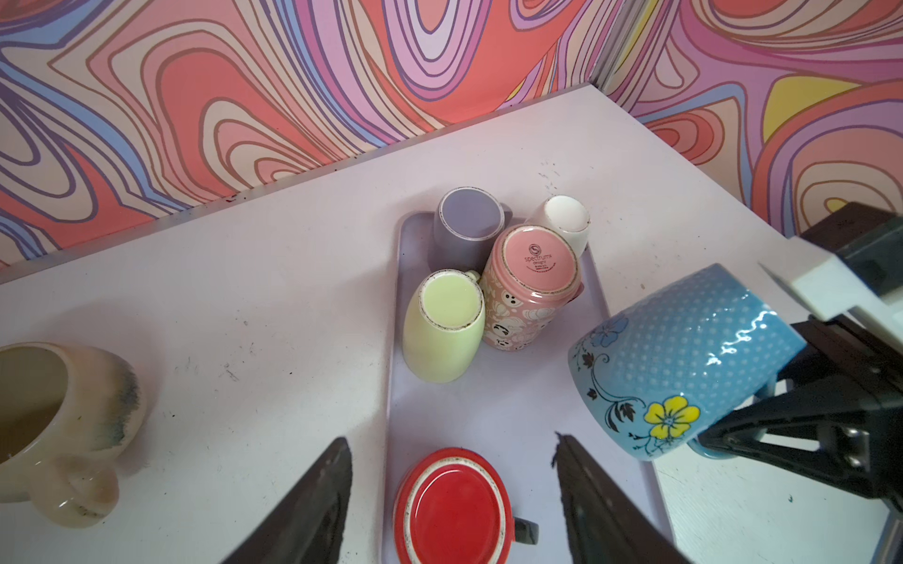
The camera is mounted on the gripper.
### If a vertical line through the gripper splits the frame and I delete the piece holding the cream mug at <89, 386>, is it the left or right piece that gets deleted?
left

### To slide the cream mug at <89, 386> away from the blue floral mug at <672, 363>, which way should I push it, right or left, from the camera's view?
left

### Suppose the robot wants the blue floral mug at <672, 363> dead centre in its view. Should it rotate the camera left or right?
right

